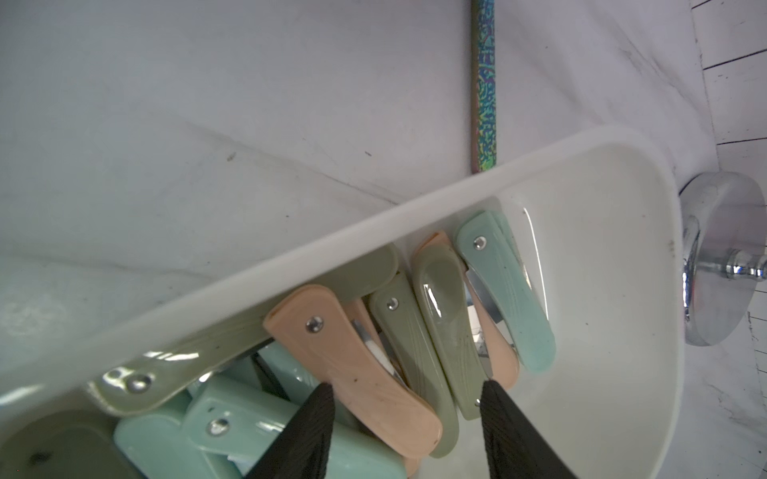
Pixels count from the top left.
- is the olive-green folded knife at 440,315 more right than the gripper fingers
Write 1 for yes and 0 for no.
- 1
- In the wrist cam, what up/down offset separates the end effector's pointing axis from the peach-handled folding fruit knife at 353,361? Report lengths in cm.
- Jog 0.7 centimeters up.
- How far does the TCP still need to travel forward to reach the level of the olive-green folded knife at 440,315? Report lengths in cm.
- 3.4 centimeters forward.
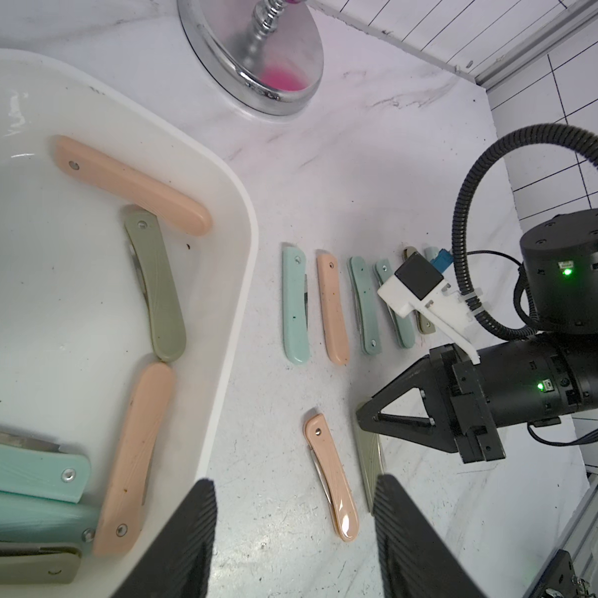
- is the olive-green folded plastic fruit knife at 370,455 more right than the gripper fingers
Write 1 for yes and 0 for no.
- 1
- How far does the TCP still need to travel forward to reach the level of the olive-green folded plastic fruit knife at 370,455? Report lengths in cm.
- 15.3 centimeters forward.
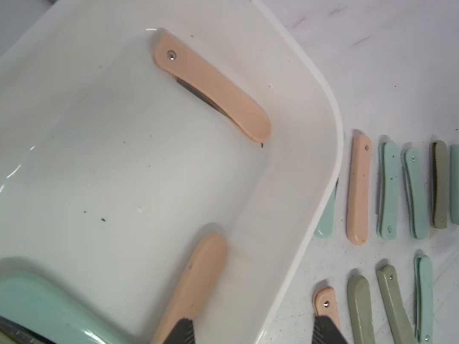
- is the storage box at 84,176 more right than the gripper fingers
Write 1 for yes and 0 for no.
- 0
- How far does the TCP still need to travel forward to reach the level of the storage box at 84,176? Report lengths in cm.
- 8.7 centimeters forward.
